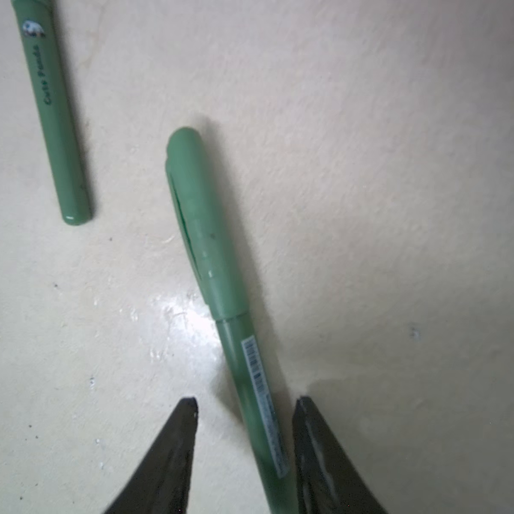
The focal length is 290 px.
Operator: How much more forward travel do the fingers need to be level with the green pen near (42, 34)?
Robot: Approx. 7.2 centimeters.
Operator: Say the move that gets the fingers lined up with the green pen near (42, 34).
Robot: 7.5 centimeters to the left and 10.7 centimeters up.
